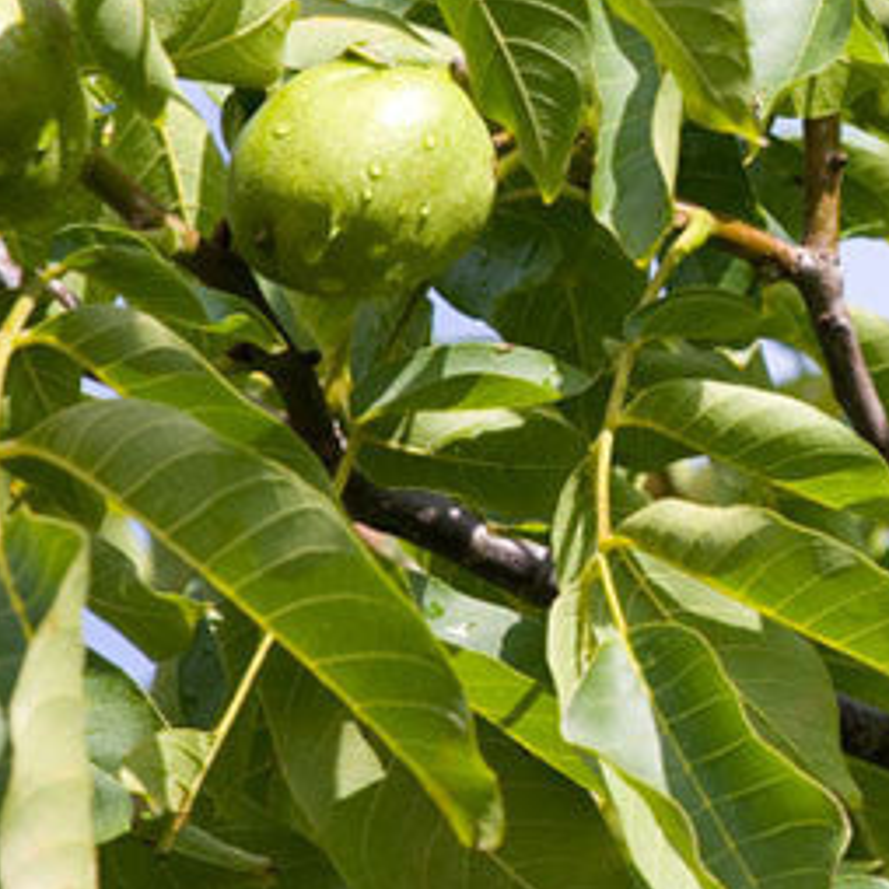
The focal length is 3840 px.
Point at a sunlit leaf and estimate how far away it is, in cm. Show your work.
Position in the image: (285, 579)
Endpoints: (78, 404), (495, 785)
Span in pixels = sqrt((495 - 78)^2 + (785 - 404)^2) = 565 px
Real span: about 9.8 cm
Depth = focal length * real span / span in pixels = 3840 * 9.8 / 565 = 66.6 cm
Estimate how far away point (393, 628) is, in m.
0.657
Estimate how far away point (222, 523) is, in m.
0.668
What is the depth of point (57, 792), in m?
0.627
